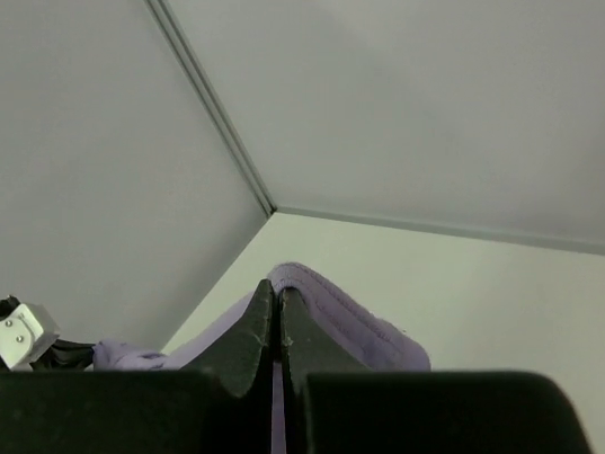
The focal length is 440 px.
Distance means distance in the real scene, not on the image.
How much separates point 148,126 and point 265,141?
254mm

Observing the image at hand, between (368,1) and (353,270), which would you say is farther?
(353,270)

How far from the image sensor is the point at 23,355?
0.378 m

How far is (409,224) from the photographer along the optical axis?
90.6 centimetres

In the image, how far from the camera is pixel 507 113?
0.647 metres

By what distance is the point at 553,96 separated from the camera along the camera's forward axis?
1.959 ft

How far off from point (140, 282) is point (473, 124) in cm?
70.7

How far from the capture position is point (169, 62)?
2.973 feet

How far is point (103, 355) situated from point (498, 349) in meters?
0.537

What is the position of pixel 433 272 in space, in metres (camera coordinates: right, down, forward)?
(0.231, 0.080, 0.792)

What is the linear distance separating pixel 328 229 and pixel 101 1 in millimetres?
631

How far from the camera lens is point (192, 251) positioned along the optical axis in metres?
1.016

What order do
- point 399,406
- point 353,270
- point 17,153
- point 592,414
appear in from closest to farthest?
point 399,406 < point 592,414 < point 17,153 < point 353,270

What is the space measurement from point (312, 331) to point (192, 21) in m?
0.887

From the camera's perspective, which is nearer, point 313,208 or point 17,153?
point 17,153

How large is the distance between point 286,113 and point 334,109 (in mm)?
115

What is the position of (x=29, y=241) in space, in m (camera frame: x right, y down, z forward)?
(-0.475, 0.026, 0.740)

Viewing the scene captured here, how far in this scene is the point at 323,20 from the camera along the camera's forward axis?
0.698 meters

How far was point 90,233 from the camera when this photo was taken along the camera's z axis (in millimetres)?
824

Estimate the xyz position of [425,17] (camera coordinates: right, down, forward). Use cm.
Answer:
(16.9, -28.9, 61.3)

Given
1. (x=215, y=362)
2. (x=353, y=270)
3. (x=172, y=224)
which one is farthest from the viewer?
(x=172, y=224)

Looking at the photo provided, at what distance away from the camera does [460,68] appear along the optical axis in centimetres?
63.7

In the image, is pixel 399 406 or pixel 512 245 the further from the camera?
pixel 512 245
